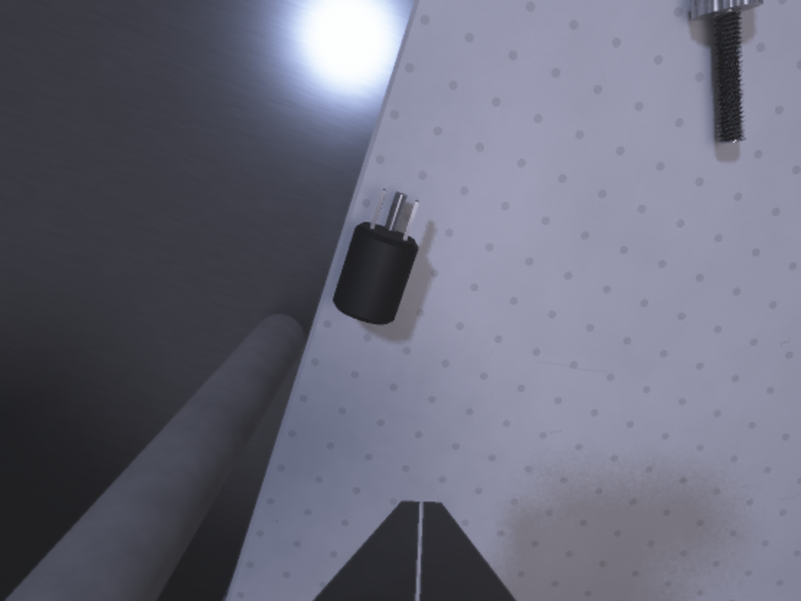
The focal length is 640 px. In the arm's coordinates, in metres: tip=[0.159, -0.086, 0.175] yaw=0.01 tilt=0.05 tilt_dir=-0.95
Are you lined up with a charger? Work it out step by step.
Charger: at (376, 267)
Going straight down, the gripper lands at: (417, 341)
Gap right in the picture ≈ -0.017 m
Gap up in the picture ≈ 0.037 m
Picture right, in the arm's axes = (cos(yaw), sin(yaw)) = (cos(0.01), sin(0.01)) = (1.000, 0.010)
Picture up, in the arm's axes = (-sin(yaw), cos(yaw)) = (-0.010, 1.000)
Move = gap right * picture right + gap up * picture up = -0.017 * (1.000, 0.010) + 0.037 * (-0.010, 1.000) = (-0.017, 0.037) m
New position = tip + move = (0.159, -0.086) + (-0.017, 0.037) = (0.142, -0.049) m
Distance to move = sqrt((-0.017)^2 + 0.037^2) = 0.041 m
Lined up (within 0.02 m)? 0.041 >= 0.02, so no
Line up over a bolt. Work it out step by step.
Bolt: at (728, 58)
Going straight down, the gripper lands at: (417, 341)
Gap right in the picture ≈ 0.109 m
Gap up in the picture ≈ 0.115 m
Picture right, in the arm's axes = (cos(yaw), sin(yaw)) = (cos(0.01), sin(0.01)) = (1.000, 0.010)
Picture up, in the arm's axes = (-sin(yaw), cos(yaw)) = (-0.010, 1.000)
Move = gap right * picture right + gap up * picture up = 0.109 * (1.000, 0.010) + 0.115 * (-0.010, 1.000) = (0.108, 0.116) m
New position = tip + move = (0.159, -0.086) + (0.108, 0.116) = (0.267, 0.030) m
Distance to move = sqrt(0.108^2 + 0.116^2) = 0.158 m
Lined up already (within 0.02 m)? 0.158 >= 0.02, so no
